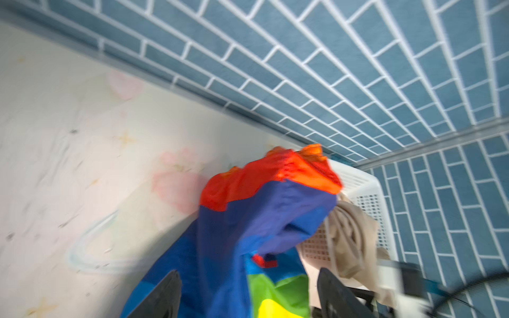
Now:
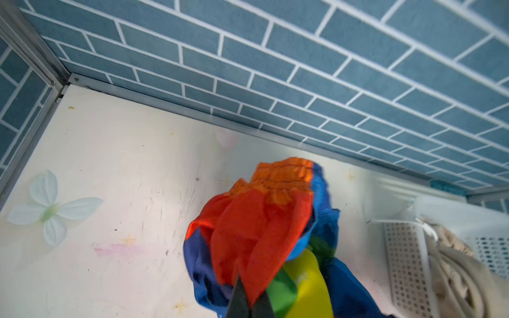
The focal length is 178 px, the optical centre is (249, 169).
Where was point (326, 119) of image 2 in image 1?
[246, 79]
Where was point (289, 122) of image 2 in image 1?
[208, 77]
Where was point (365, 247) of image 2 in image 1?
hidden
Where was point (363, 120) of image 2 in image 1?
[280, 83]
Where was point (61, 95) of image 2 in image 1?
out of view
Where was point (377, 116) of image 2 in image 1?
[292, 81]
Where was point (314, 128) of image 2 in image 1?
[235, 89]
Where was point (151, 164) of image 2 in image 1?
out of view
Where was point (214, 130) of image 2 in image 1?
[105, 72]
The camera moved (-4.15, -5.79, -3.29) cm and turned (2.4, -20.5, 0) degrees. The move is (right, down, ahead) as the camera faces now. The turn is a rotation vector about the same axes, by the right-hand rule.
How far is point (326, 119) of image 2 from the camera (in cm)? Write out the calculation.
Match in image 1: (246, 79)
Lens distortion: small, but non-square pixels can throw off triangulation
Depth by eye ~ 38.1 cm
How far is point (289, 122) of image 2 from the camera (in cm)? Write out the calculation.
Match in image 1: (208, 77)
Lens distortion: small, but non-square pixels can throw off triangulation
Depth by eye ~ 40.0 cm
